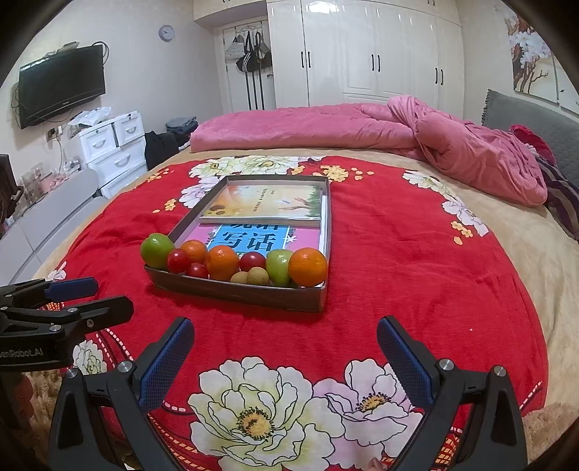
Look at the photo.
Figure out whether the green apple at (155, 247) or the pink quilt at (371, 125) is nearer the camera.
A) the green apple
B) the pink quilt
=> A)
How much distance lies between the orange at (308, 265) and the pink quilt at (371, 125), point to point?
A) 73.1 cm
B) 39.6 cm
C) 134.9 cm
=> A)
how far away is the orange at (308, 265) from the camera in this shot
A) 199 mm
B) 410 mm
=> A)
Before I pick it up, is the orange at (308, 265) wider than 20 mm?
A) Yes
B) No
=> A)
